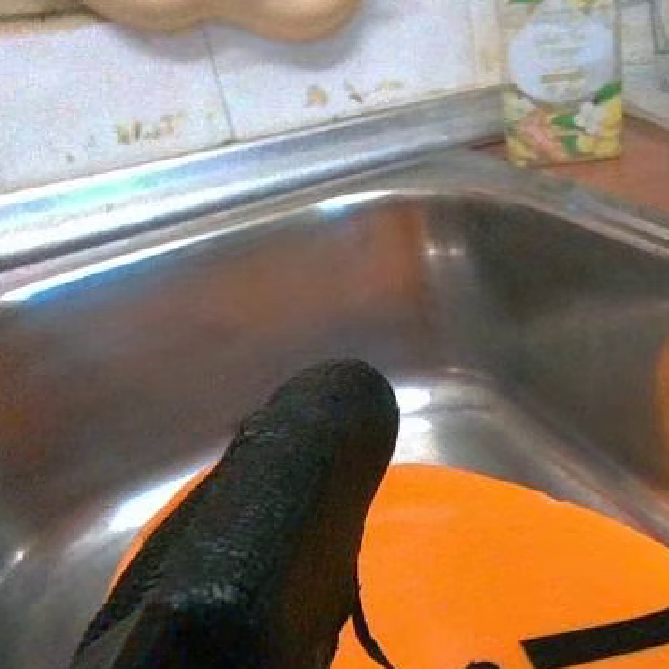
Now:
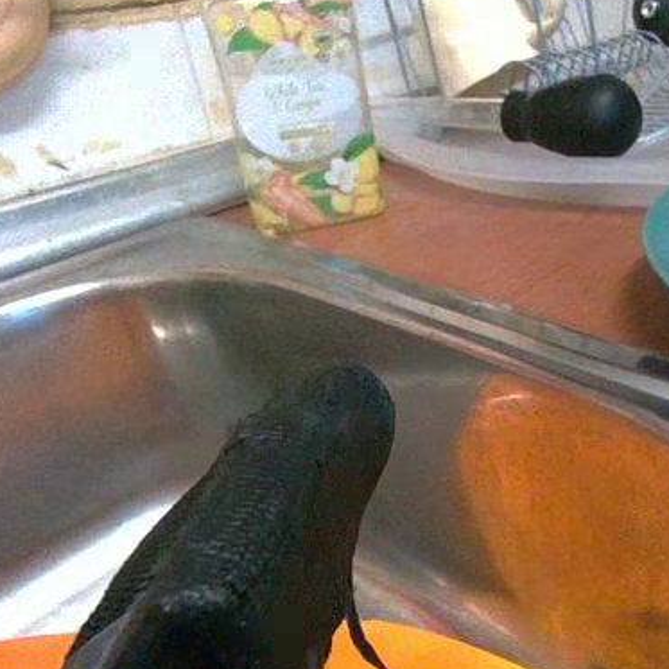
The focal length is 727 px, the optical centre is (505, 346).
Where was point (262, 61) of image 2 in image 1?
[535, 12]
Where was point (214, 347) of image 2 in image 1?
[464, 255]
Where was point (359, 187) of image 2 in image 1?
[602, 131]
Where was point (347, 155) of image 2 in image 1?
[596, 100]
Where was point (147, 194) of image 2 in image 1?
[421, 127]
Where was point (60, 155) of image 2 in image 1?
[359, 90]
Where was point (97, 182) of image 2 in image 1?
[383, 114]
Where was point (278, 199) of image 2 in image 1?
[531, 136]
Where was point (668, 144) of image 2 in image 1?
out of view
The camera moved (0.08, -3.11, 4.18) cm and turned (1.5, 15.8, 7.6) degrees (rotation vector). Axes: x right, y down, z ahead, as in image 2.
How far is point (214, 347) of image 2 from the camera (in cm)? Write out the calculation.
Same point in image 1: (464, 255)
Lens distortion: small
With the camera's turn undone = (464, 255) rotated by (-1.5, -15.8, -7.6) degrees = (244, 290)
Parallax in y = 290 - 347 = -57 px
Pixels from centre = 290 - 346 = -56 px
Depth = (focal length × move down - pixels from centre × move ahead) / parallax = (727 × (-3.11) - (-56) × 4.18) / (-57) = (-2260.97 - (-234.08)) / (-57) = -2026.89 / (-57) = 35.6 cm
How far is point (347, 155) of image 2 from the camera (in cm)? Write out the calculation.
Same point in image 1: (596, 100)
Lens distortion: small
With the camera's turn undone = (596, 100) rotated by (-1.5, -15.8, -7.6) degrees = (362, 122)
Parallax in y = 122 - 155 = -33 px
Pixels from centre = 122 - 346 = -224 px
Depth = (focal length × move down - pixels from centre × move ahead) / parallax = (727 × (-3.11) - (-224) × 4.18) / (-33) = (-2260.97 - (-936.32)) / (-33) = -1324.65 / (-33) = 40.1 cm
